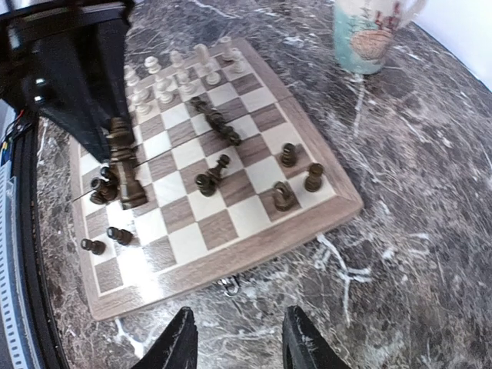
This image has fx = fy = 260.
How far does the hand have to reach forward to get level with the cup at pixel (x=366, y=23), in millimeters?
225mm.
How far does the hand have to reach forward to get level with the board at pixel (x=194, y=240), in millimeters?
127mm.
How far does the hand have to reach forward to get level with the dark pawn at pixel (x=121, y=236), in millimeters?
126mm.
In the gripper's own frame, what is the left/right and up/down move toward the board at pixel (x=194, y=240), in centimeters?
4.1cm to the left / 5.8cm down.
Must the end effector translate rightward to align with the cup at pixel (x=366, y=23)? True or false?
True.
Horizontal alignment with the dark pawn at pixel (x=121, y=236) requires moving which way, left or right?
Left.
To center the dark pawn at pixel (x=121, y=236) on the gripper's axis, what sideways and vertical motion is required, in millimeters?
113mm to the left / 57mm down.
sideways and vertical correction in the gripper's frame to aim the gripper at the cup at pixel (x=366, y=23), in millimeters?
140mm to the right / 149mm up.
